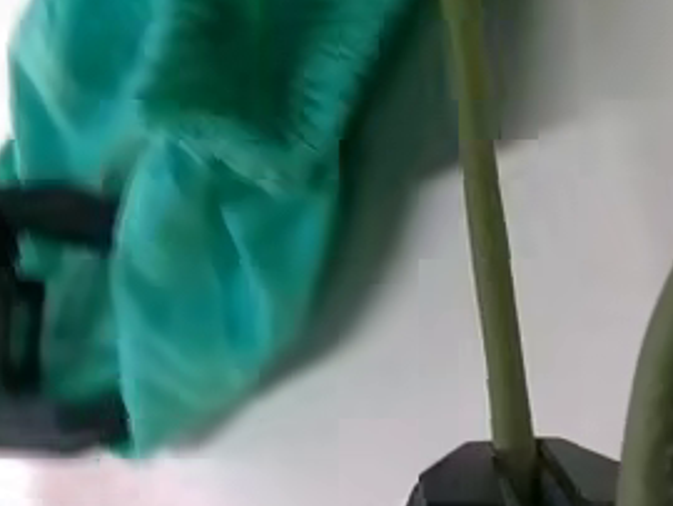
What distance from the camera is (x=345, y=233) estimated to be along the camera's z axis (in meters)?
0.207

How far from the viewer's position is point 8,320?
12.08 inches

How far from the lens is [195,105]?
0.582 feet

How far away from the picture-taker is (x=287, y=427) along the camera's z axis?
22.8 cm

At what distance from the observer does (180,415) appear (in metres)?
0.251

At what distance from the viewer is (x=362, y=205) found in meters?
0.202

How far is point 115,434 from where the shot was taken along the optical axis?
0.928 ft

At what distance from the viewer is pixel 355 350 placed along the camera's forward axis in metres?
0.202

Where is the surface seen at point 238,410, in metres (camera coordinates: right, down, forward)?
(-0.025, 0.041, 0.254)

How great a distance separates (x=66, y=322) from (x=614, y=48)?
0.200 m

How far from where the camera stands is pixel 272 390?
23.6 cm

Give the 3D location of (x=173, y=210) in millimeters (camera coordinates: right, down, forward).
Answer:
(-34, -8, 214)

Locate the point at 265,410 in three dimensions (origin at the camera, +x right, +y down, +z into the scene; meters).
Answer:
(-0.017, 0.039, 0.240)
